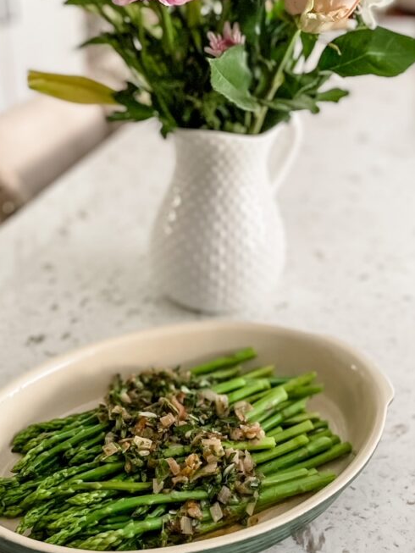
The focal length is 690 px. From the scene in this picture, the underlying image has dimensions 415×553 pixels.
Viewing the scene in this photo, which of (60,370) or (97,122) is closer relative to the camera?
(60,370)

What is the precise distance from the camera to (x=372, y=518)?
2.02 ft

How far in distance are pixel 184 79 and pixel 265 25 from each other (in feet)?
0.33

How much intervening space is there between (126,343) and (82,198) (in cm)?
56

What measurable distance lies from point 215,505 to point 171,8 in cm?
51

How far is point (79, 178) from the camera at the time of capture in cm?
133

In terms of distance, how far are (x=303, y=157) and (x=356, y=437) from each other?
36.3 inches

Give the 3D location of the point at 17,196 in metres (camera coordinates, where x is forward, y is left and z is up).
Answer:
(1.31, 0.36, 0.15)

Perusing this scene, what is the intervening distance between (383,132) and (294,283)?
811 mm

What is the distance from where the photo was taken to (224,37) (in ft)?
2.22

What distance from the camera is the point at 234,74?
662 millimetres

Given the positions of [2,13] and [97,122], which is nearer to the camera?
[97,122]

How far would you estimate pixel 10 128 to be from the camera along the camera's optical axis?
1402 millimetres

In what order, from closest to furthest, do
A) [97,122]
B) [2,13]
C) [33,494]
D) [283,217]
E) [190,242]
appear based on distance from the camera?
[33,494]
[190,242]
[283,217]
[97,122]
[2,13]

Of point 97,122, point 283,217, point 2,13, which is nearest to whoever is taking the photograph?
point 283,217

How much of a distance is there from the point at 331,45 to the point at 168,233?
305 mm

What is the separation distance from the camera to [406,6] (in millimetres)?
3525

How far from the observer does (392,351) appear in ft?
2.79

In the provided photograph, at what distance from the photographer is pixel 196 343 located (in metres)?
0.77

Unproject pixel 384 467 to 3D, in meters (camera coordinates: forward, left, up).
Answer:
(0.67, -0.17, -0.18)

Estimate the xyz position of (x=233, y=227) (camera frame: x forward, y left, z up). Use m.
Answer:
(0.84, -0.03, 0.06)

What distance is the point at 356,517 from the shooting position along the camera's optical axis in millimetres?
616

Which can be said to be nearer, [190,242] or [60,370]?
[60,370]
